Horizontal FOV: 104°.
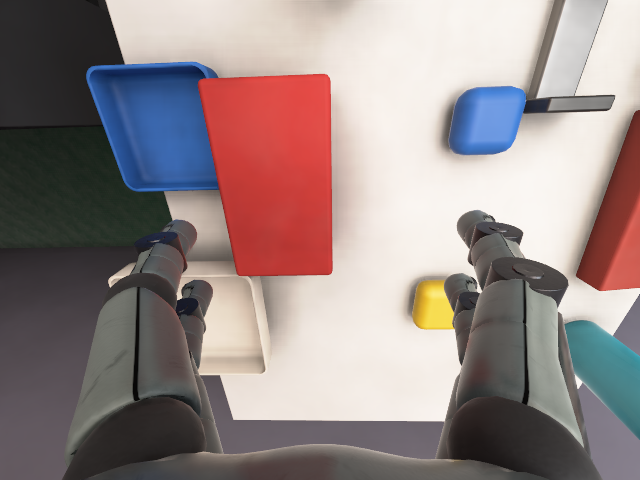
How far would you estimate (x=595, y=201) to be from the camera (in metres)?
0.231

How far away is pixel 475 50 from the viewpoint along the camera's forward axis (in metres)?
0.185

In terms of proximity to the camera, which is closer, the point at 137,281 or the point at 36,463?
the point at 137,281

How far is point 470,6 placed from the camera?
174 millimetres

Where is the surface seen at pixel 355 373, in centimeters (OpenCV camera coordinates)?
(4.9, 18.3, 34.1)

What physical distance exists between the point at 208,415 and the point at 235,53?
22.8 cm

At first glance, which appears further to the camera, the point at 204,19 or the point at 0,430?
the point at 0,430

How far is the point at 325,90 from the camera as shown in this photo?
0.481 ft

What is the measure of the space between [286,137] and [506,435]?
0.161m

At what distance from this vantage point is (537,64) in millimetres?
185

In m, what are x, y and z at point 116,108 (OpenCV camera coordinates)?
(-0.164, -0.106, 0.200)

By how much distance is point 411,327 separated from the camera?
303 millimetres

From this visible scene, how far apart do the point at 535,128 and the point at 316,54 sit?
0.618 ft

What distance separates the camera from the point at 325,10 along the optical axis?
0.177 meters

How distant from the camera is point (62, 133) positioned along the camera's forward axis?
3.119 feet

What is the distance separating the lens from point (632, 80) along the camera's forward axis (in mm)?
190

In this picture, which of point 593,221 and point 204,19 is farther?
point 593,221

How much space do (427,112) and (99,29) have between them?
53.0 centimetres

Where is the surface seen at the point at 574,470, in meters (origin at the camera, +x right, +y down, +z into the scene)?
(0.032, 0.029, 0.032)

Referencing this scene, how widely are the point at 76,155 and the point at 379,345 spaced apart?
132.2 cm

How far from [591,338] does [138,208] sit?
1.368 m

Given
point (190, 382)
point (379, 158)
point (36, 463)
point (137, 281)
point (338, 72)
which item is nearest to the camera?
point (190, 382)

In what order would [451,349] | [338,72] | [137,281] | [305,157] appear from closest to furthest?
[137,281]
[305,157]
[338,72]
[451,349]
